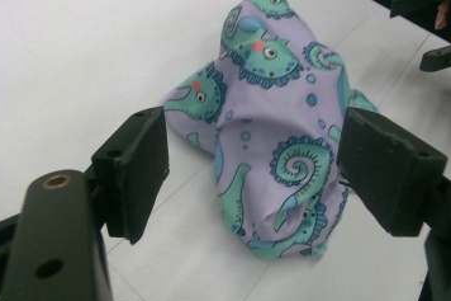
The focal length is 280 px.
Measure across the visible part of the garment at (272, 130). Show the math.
True span ≈ 15.1 cm
Edges: (206, 64), (345, 203)
Apparent span = √((345 − 206)² + (203 − 64)²) = 197 px
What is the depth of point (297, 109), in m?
0.171
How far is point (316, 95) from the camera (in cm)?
17.7
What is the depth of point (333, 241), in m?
0.229
